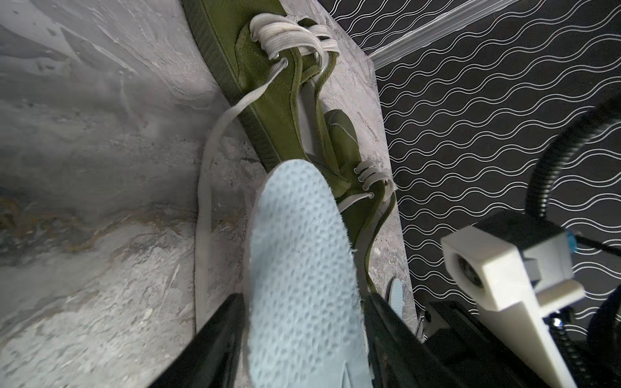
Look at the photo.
sideways move needed to align with the green shoe near <367, 201>?
right 7.1 centimeters
Along the line the hand is pointing, how far ahead of the fingertips does the green shoe near <367, 201> lie?
15.4 centimeters
